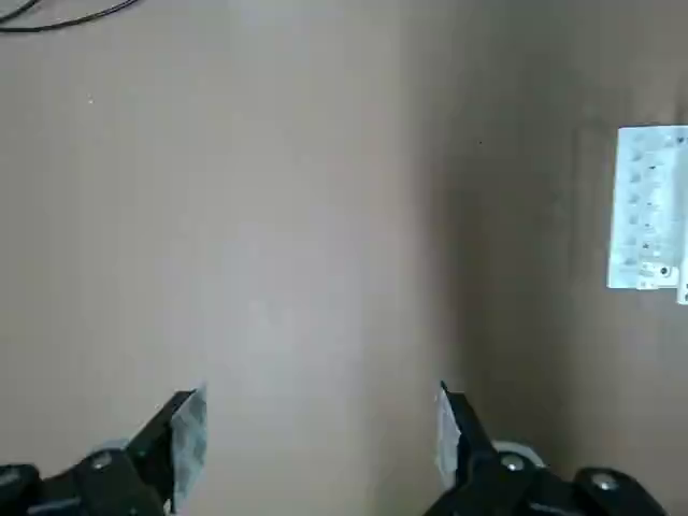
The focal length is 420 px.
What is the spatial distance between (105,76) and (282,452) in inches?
23.75

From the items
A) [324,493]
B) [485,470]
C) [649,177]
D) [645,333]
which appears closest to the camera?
[485,470]

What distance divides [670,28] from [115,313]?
85.8 centimetres

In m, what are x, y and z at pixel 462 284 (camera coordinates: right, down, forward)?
(0.167, 0.029, 0.597)

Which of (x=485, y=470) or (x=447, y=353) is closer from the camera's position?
(x=485, y=470)

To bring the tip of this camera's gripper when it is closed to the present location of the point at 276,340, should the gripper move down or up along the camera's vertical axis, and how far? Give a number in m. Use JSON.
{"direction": "down", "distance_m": 0.063}

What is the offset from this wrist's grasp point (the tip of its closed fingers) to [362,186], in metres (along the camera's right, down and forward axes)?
(0.032, -0.158, 0.426)

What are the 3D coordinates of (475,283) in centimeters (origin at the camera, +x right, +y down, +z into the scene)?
(18.5, 2.8, 59.6)

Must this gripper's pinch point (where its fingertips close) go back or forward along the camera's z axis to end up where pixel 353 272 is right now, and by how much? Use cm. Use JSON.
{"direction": "forward", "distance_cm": 44.4}

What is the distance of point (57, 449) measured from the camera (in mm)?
658

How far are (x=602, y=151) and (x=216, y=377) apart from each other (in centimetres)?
63.9

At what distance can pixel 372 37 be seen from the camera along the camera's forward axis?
55.3 cm

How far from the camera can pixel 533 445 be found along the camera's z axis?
62.8 cm

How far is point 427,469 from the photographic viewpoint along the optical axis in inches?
25.22

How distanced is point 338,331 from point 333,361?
47 millimetres

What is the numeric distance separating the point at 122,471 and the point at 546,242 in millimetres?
597

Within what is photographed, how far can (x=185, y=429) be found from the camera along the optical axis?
12.8 cm

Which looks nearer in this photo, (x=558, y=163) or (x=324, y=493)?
(x=558, y=163)

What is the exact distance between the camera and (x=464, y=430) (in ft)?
0.368

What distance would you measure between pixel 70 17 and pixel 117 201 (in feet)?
0.825

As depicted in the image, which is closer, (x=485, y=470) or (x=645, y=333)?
(x=485, y=470)

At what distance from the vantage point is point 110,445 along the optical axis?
2.145ft

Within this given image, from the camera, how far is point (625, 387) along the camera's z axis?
61.0 centimetres

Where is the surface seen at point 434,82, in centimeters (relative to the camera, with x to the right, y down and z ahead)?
(11.9, -24.4, 55.8)

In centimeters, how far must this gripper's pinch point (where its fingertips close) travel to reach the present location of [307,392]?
49.7

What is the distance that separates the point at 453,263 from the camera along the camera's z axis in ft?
1.945

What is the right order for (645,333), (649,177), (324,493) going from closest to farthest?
(649,177), (645,333), (324,493)
